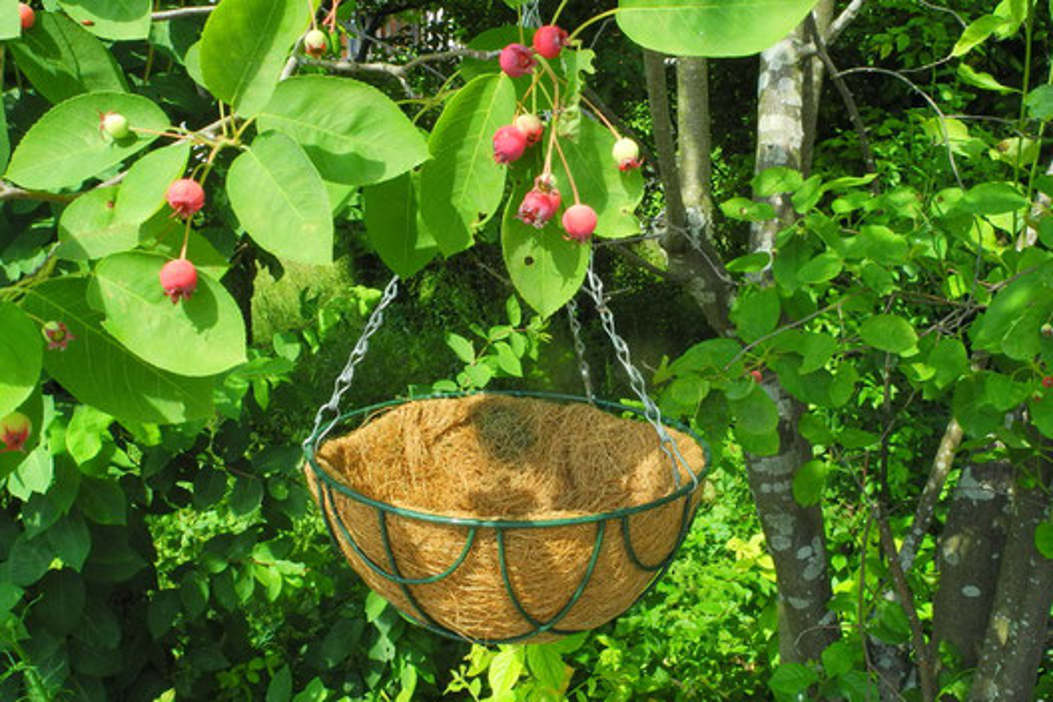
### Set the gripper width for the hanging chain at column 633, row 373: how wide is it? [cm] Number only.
0.9

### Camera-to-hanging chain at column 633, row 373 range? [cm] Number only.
113.1

